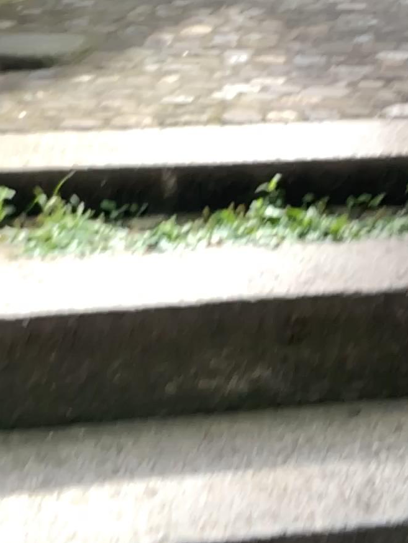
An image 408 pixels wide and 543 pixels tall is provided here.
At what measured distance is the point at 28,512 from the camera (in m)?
1.14

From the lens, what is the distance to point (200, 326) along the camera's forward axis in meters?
1.40

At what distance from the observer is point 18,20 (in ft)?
11.9

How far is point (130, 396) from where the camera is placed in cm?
141

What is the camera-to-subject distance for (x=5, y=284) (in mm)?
1391

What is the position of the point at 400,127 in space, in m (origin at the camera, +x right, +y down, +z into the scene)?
(0.38, -0.28, 1.95)

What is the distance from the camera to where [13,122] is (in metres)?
2.08

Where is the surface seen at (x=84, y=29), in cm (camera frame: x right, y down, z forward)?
(-40, -80, 327)

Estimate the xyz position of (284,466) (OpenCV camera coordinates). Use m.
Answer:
(0.10, 0.23, 1.21)

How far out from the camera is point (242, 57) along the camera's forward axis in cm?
266

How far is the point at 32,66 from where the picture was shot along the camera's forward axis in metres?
2.82

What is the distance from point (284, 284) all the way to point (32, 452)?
1.38ft

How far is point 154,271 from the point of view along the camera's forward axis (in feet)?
4.71
